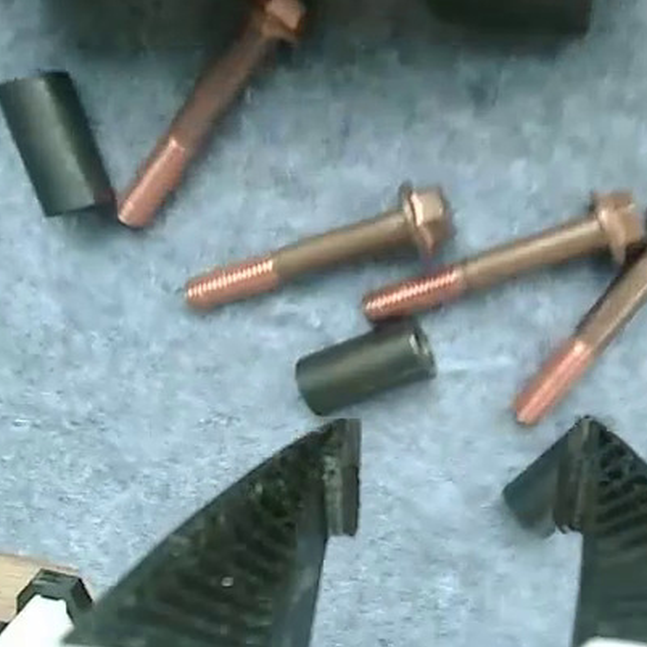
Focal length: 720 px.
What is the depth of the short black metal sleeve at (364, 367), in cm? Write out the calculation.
True size: about 1.6 cm
Edges: (354, 338), (374, 395)
Size in the image = sqrt((374 - 354)^2 + (395 - 338)^2) = 60 px
Depth = focal length * true size / size in the image = 720 * 1.6 / 60 = 19.2 cm
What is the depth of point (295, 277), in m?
0.189
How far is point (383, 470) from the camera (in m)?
0.210
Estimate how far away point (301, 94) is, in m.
0.184
